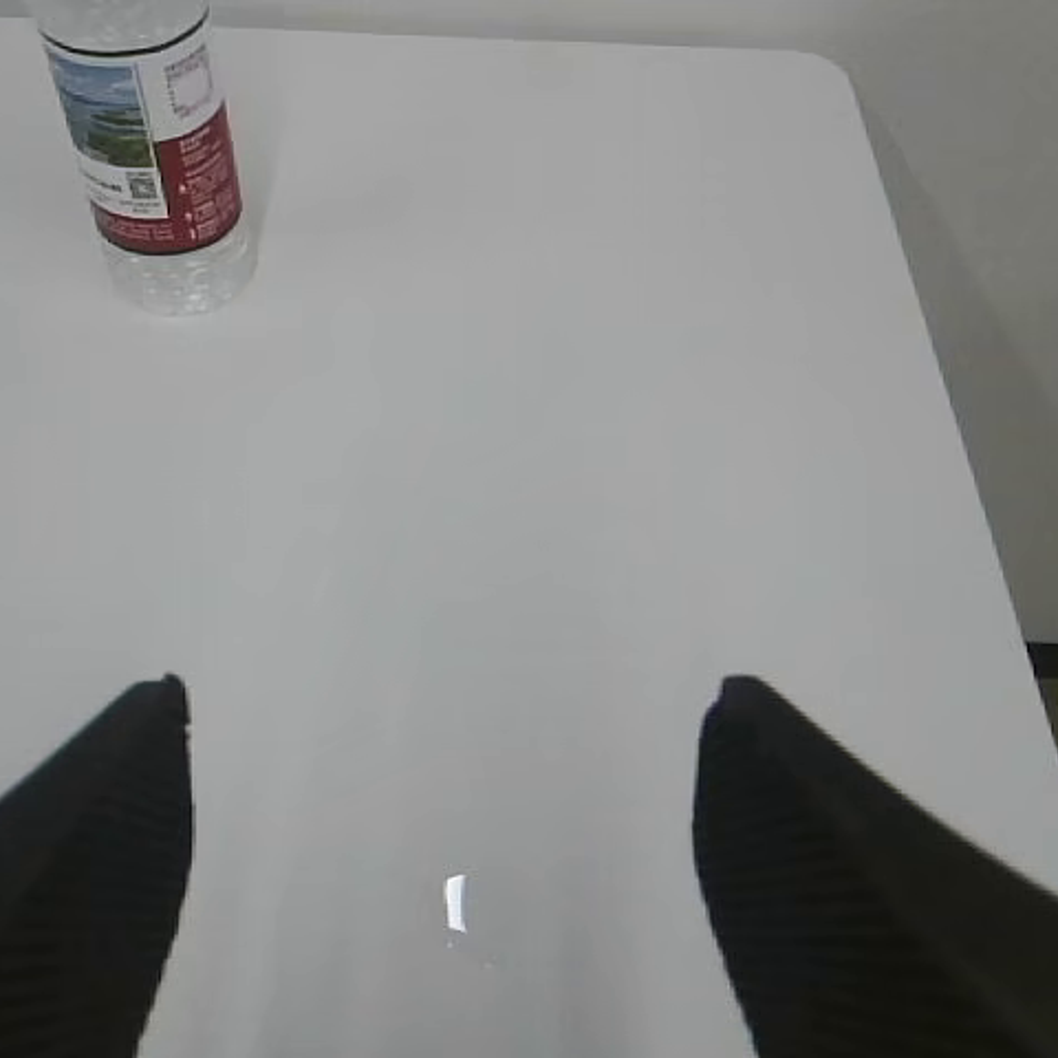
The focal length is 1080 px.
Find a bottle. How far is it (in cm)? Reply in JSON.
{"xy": [131, 65], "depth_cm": 38.6}
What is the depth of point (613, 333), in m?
0.476
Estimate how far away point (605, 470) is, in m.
0.428
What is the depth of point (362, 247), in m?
0.511
